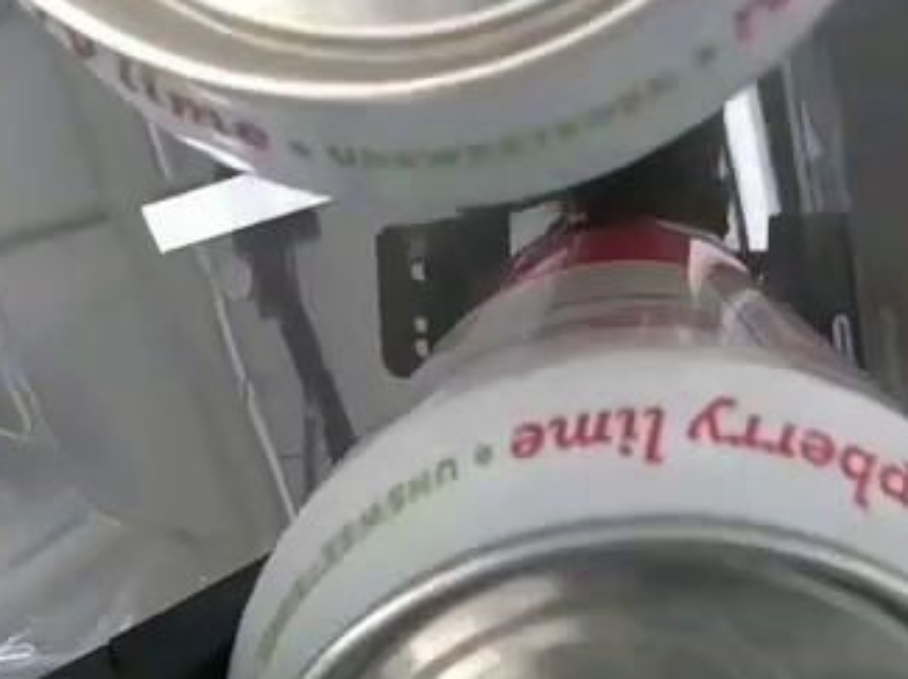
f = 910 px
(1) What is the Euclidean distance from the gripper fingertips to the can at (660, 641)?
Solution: 0.050 meters
